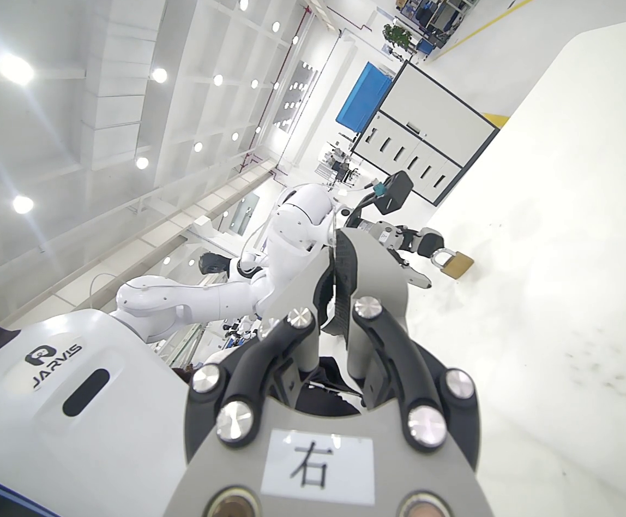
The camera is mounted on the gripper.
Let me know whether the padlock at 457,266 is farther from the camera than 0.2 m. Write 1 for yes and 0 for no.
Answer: 1
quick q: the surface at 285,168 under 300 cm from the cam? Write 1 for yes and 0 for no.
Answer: 0
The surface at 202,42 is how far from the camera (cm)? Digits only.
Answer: 359.6
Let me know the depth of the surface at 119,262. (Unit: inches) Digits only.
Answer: 158.9
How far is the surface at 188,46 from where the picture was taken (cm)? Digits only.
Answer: 342.2
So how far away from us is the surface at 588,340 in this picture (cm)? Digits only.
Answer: 20.6
